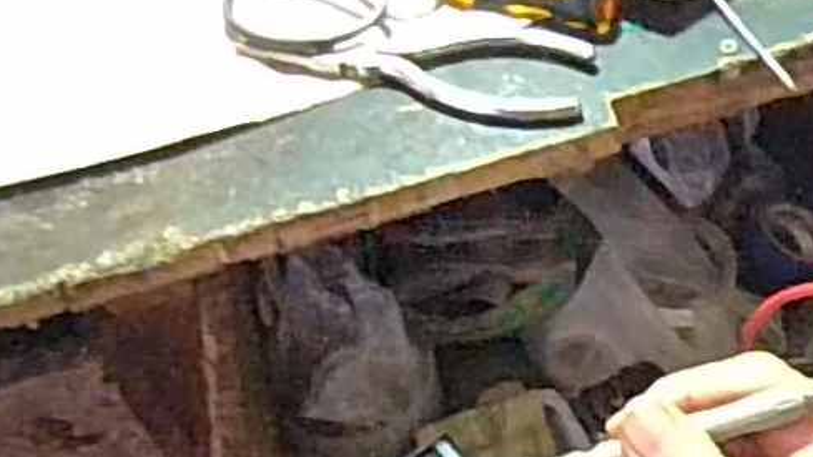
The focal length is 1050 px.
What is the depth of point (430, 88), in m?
0.44
